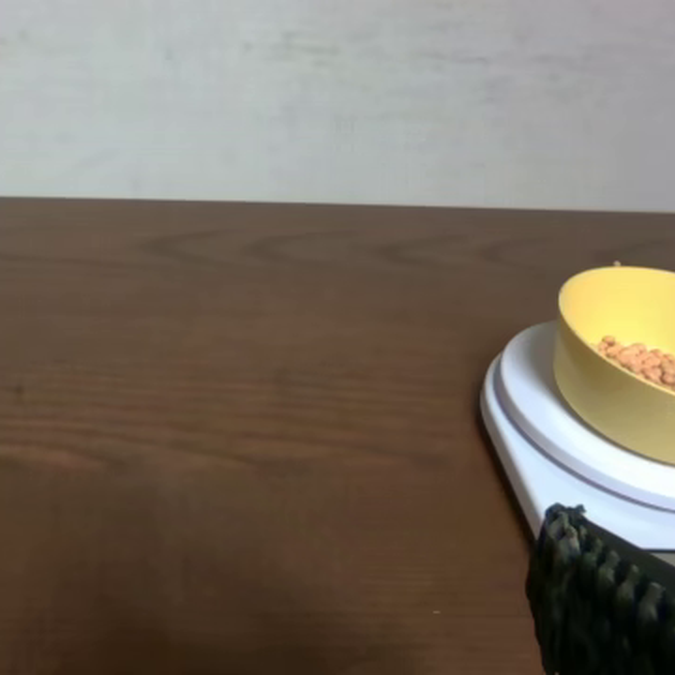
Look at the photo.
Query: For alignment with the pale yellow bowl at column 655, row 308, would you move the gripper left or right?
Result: Pretty sure it's right.
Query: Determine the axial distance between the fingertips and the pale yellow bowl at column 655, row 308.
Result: Approx. 240 millimetres.
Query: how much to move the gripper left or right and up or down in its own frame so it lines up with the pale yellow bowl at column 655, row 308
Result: The gripper should go 226 millimetres to the right and 61 millimetres down.
